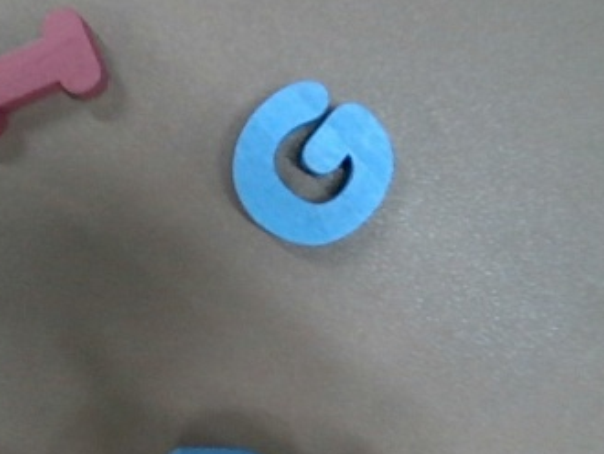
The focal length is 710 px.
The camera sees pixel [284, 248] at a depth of 0.148 m.
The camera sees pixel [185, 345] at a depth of 0.148 m.
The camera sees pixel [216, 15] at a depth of 0.146 m.
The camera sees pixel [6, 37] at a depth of 0.142 m.
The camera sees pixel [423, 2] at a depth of 0.149 m.
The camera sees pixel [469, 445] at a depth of 0.153 m.
